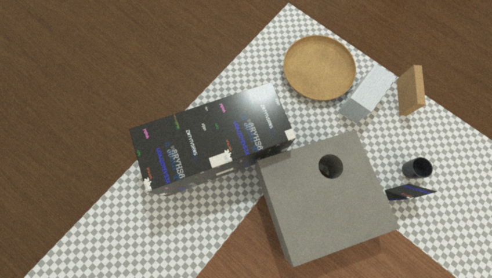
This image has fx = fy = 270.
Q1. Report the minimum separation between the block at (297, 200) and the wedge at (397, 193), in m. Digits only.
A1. 0.043

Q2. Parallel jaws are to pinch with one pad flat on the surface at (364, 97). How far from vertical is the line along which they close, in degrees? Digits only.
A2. 0

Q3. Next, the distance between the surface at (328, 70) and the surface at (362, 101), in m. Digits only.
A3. 0.122

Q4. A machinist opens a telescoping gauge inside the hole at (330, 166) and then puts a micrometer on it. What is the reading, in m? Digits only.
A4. 0.043

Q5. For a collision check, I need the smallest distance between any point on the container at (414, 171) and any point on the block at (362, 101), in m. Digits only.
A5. 0.120

